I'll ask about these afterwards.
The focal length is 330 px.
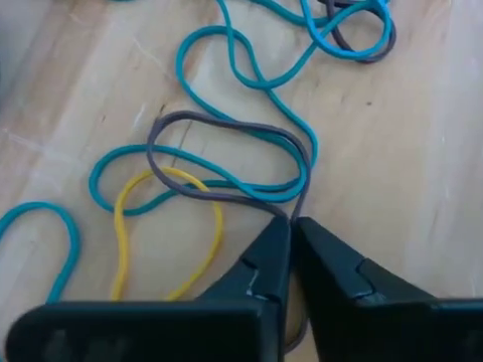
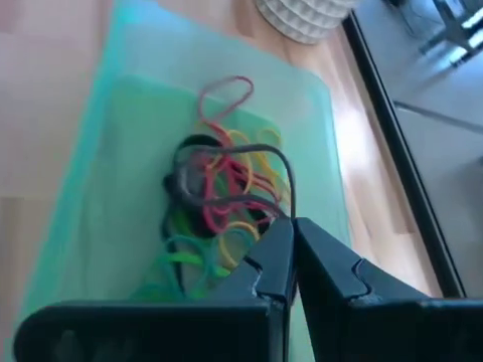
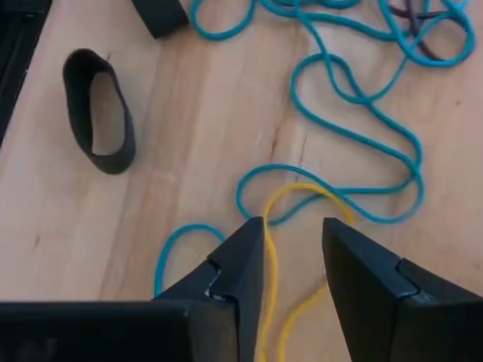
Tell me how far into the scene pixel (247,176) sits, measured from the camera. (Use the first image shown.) Its depth is about 10 cm.
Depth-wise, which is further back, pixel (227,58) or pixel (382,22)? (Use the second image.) It would be pixel (382,22).
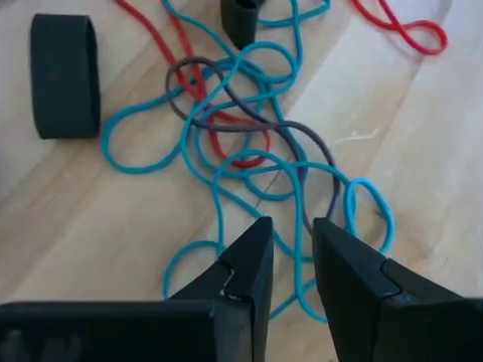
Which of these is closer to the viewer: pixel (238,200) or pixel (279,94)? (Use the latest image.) Should be pixel (238,200).
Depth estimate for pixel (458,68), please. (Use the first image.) The depth is 10 cm.
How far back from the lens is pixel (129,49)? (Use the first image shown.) About 11 cm from the camera.
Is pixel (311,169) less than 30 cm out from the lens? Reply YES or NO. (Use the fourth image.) YES
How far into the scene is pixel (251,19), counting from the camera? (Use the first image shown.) Close to 11 cm.
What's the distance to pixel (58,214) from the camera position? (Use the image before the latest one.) Estimated at 15 cm.
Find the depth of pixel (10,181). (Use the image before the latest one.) About 16 cm.
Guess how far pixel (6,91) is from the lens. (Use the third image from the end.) The depth is 23 cm.
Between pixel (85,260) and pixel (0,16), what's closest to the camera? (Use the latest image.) Pixel (85,260), it seems.
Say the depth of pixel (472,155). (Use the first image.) Close to 9 cm.
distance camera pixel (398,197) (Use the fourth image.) 15 cm from the camera.
